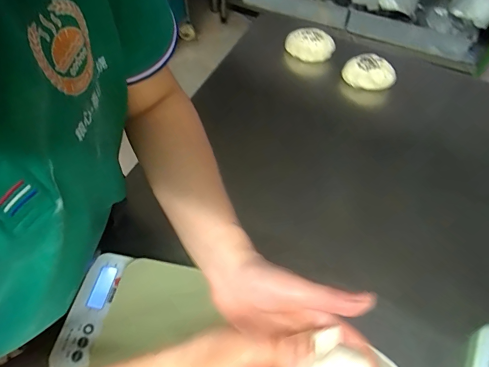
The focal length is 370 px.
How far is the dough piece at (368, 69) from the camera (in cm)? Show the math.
Opposite edges: (341, 72), (395, 72)
Real span ~ 10.0 cm
Apparent span = 395 - 341 = 54 px
Distance = focal length * real span / apparent span = 370 * 10.0 / 54 = 68.5 cm
